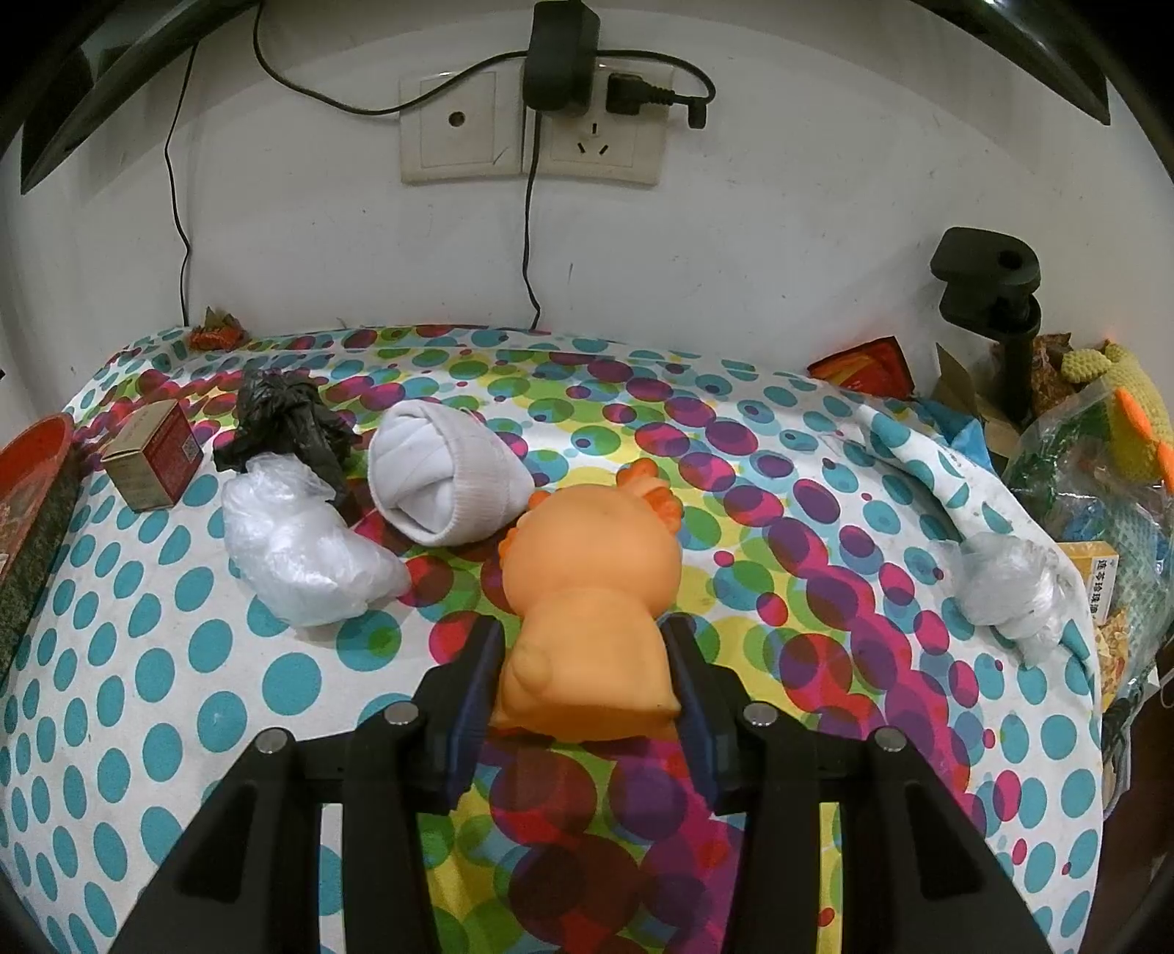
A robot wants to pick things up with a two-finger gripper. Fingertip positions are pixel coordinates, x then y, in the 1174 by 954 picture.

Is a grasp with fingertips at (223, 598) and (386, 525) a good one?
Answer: Yes

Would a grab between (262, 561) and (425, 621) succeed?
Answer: No

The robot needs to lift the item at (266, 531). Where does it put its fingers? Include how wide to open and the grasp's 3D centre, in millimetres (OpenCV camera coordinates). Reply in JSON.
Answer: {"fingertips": [[243, 623], [373, 508]], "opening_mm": 68, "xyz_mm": [-98, 20, 142]}

